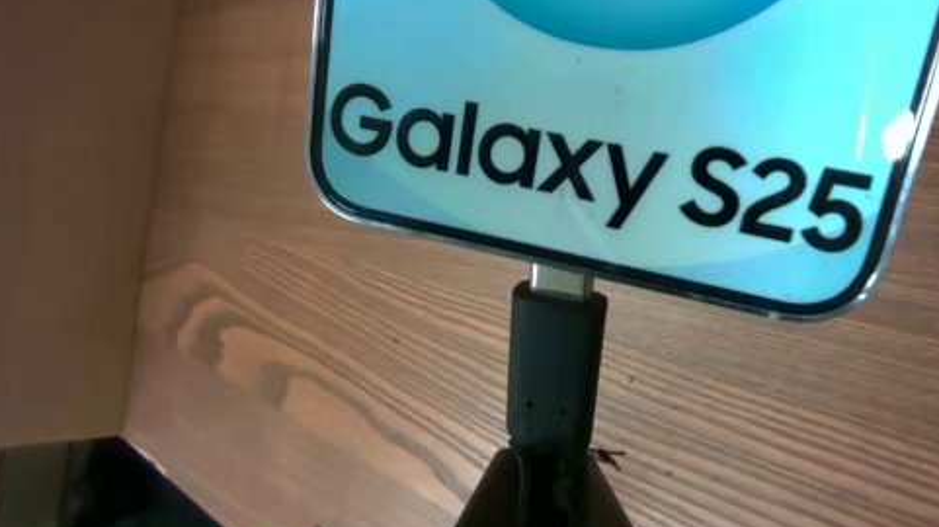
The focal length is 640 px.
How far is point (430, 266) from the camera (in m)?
0.46
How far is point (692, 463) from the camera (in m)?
0.33
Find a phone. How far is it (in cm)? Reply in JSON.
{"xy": [633, 73], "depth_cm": 6.8}
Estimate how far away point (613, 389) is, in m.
0.36
